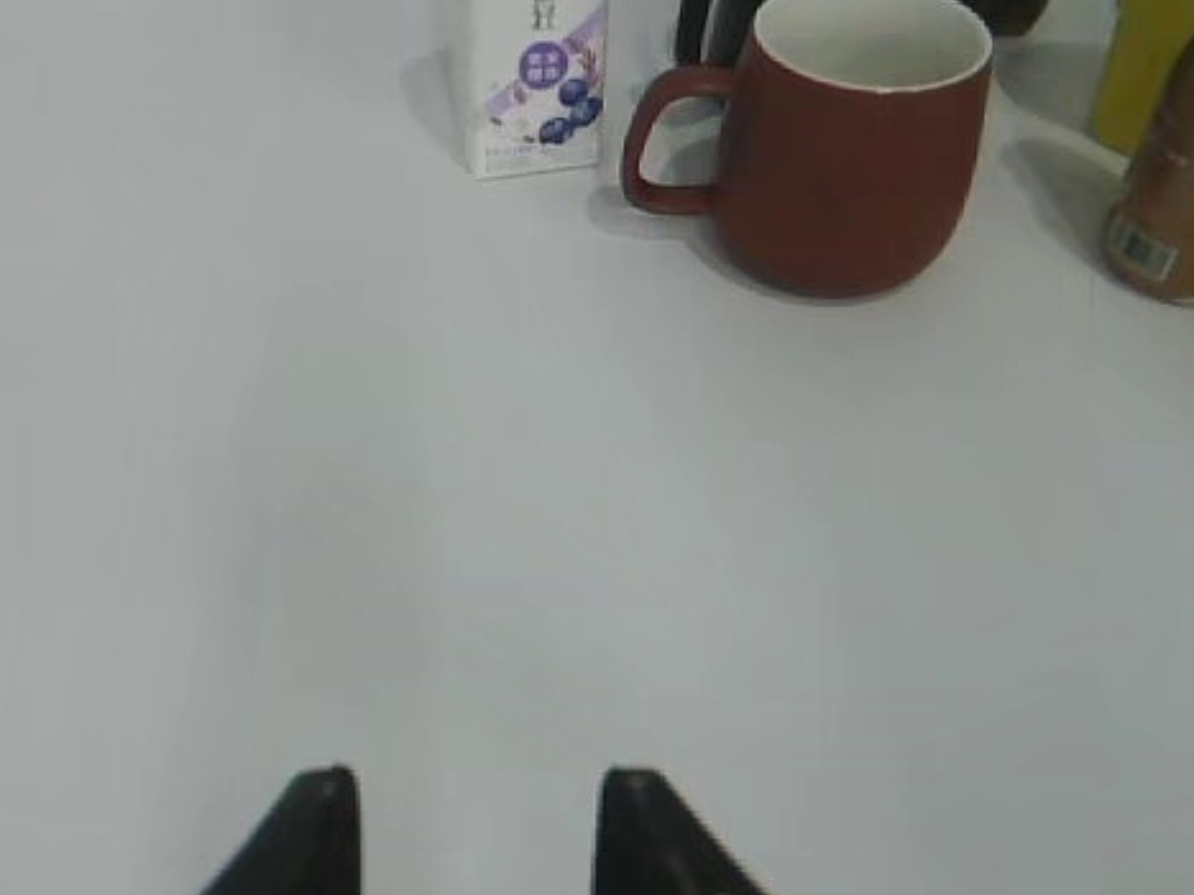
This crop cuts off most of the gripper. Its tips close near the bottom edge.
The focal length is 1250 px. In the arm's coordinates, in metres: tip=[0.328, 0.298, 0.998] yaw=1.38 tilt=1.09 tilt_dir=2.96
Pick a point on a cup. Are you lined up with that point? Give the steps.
Cup: pixel (857, 93)
Where the gripper would land if lowered vertically: below the image
Offset right in the image ≈ 0.121 m
Offset up in the image ≈ 0.307 m
Image right, in the arm's axes = (cos(yaw), sin(yaw)) = (cos(1.38), sin(1.38)) = (0.190, 0.982)
Image up, in the arm's axes = (-sin(yaw), cos(yaw)) = (-0.982, 0.190)
Move = offset right × image right + offset up × image up = 0.121 × (0.190, 0.982) + 0.307 × (-0.982, 0.190) = (-0.278, 0.177) m
Goal = tip + move = (0.328, 0.298) + (-0.278, 0.177) = (0.050, 0.475) m
Distance to move = √((-0.278)² + 0.177²) = 0.330 m
Lined up (within 0.02 m)? 0.330 ≥ 0.02, so no
